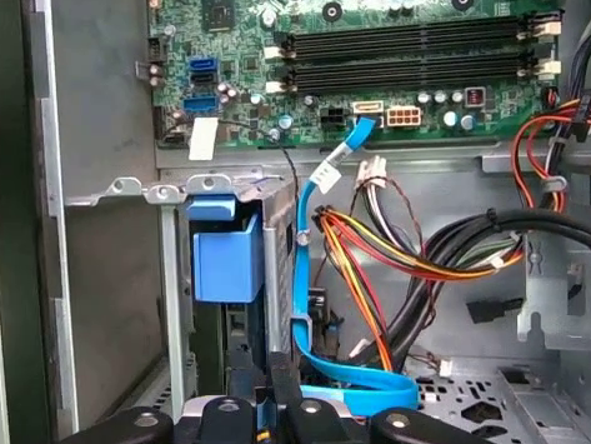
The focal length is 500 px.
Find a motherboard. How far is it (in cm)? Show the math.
Location: (319, 3)
Edge pixels: (149, 11), (559, 11)
Span in pixels = 559 - 149 = 410 px
True span ≈ 24.8 cm
Distance = focal length * true span / span in pixels = 500 * 24.8 / 410 = 30.2 cm
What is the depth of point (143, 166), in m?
0.330
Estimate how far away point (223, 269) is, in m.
0.186
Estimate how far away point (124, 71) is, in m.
0.303
